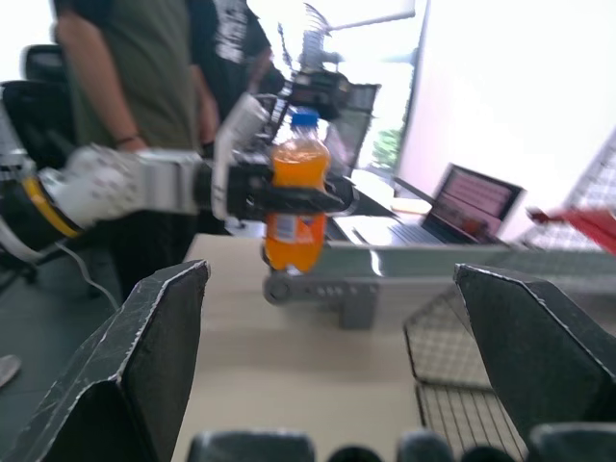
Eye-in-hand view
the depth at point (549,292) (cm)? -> ~7 cm
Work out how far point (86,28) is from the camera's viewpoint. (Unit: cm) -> ~85 cm
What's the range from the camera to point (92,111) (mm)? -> ~891 mm
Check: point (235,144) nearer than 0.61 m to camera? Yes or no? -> Yes
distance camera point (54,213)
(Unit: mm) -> ~344 mm
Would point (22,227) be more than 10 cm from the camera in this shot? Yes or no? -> Yes
